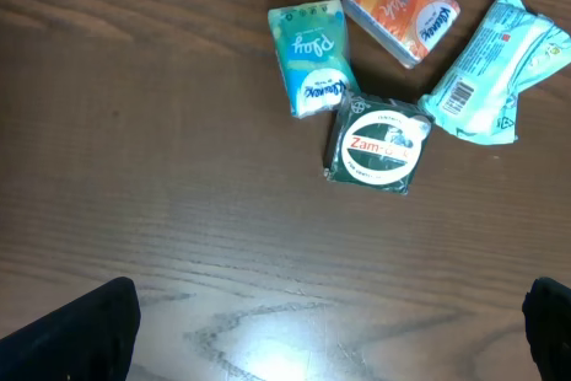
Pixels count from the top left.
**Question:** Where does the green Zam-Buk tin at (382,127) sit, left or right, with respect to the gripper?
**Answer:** Right, no doubt.

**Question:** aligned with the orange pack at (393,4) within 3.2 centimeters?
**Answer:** no

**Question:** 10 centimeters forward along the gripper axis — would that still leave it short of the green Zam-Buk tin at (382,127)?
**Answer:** yes

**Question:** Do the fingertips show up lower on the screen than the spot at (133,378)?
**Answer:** No.

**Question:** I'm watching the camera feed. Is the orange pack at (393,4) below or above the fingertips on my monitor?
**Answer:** The orange pack at (393,4) appears above the fingertips in the image.

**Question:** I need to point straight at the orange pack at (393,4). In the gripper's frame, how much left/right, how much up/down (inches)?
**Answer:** To line the gripper up with the orange pack at (393,4) in its own frame, it should move 1.8 inches to the right and 1.9 inches up.

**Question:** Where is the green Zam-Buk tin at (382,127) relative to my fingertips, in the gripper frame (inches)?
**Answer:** You'd move 1.4 inches to the right, 1.1 inches down and 7.3 inches forward.

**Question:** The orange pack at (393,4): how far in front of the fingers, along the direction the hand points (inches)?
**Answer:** About 9.2 inches.

